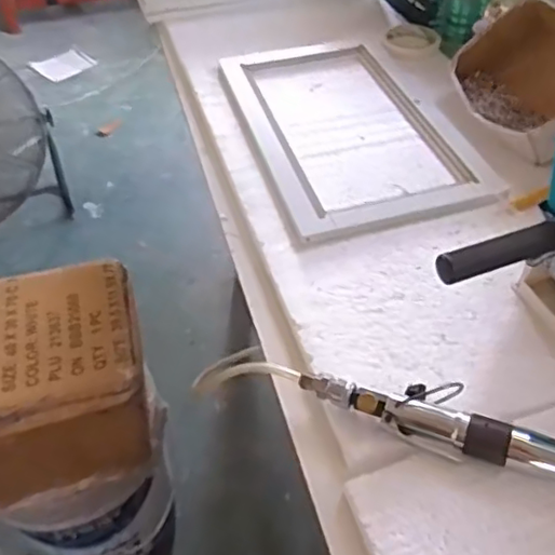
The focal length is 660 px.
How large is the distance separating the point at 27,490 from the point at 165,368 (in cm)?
75.4

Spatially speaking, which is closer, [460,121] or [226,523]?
[460,121]

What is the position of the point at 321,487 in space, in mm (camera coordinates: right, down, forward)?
(36, 170, 549)

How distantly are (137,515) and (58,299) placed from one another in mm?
423

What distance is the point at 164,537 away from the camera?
1403 millimetres

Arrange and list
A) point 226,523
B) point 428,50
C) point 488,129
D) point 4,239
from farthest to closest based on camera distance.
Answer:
point 4,239 > point 226,523 > point 428,50 > point 488,129

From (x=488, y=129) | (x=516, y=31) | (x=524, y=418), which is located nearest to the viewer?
(x=524, y=418)

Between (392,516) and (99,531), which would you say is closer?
(392,516)

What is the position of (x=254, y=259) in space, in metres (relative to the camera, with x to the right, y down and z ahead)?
(-0.025, -0.020, 0.732)

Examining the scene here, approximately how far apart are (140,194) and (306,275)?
65.13 inches

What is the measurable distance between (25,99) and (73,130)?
0.498 meters

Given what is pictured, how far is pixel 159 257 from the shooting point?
1.968m

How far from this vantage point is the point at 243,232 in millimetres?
765

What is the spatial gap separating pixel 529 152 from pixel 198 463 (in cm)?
98.6

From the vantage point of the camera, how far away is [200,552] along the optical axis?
139.4 cm

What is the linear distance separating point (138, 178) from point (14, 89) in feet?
1.591

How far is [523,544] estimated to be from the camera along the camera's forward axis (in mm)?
492

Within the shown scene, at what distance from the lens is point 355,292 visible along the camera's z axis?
0.676 meters

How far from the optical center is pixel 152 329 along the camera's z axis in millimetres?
1723

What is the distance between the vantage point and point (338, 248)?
722mm

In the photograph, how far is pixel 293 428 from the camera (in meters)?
0.597

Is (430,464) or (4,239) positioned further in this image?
(4,239)

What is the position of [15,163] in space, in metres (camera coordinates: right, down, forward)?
(-0.810, -0.356, 2.100)
